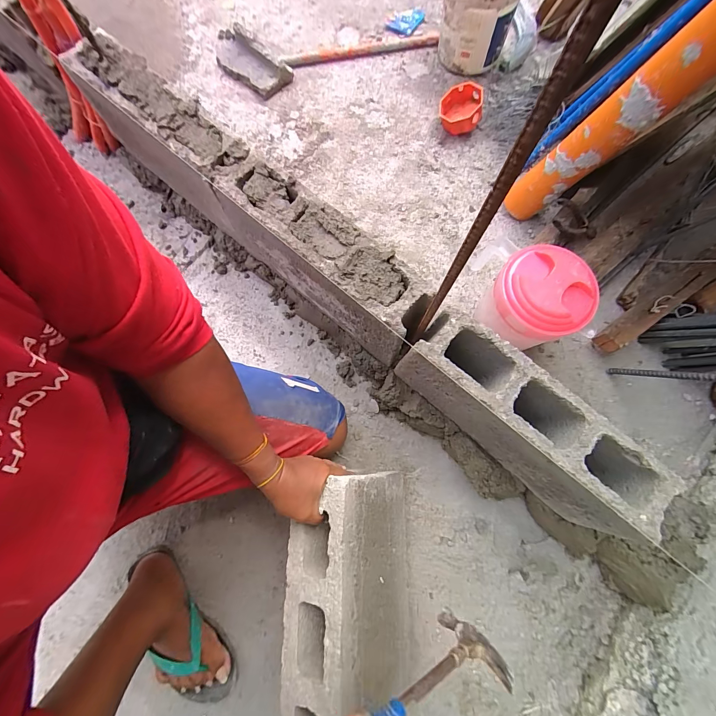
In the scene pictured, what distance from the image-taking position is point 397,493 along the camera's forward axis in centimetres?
57.6

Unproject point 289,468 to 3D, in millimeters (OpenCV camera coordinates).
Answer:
(-93, 151, 450)

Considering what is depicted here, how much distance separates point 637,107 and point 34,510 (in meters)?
0.818

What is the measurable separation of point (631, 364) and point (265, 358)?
2.602 feet

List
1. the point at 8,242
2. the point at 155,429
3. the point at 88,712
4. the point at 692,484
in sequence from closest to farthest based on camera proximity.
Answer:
1. the point at 8,242
2. the point at 155,429
3. the point at 88,712
4. the point at 692,484

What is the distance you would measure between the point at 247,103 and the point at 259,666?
1288 mm

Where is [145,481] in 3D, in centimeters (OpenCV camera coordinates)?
(-22.2, 12.9, 34.7)

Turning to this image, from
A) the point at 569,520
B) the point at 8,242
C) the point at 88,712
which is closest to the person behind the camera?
the point at 8,242

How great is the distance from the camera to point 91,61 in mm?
564

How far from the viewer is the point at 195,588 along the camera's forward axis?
23.96 inches

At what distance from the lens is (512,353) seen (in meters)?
0.447

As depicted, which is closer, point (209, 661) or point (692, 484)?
point (209, 661)

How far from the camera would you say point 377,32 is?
92.3 cm

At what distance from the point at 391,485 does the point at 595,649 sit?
477mm

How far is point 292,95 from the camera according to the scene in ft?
2.948

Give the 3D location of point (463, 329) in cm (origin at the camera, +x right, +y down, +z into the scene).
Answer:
(15.2, -4.0, 46.7)

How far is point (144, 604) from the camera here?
0.497 meters

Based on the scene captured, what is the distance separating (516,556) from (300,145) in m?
1.066

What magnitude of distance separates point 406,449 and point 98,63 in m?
0.880

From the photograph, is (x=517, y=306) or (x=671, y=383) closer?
(x=517, y=306)

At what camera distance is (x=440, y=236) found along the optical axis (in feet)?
2.523

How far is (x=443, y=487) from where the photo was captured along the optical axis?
0.648 metres

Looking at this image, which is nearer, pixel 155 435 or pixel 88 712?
pixel 155 435
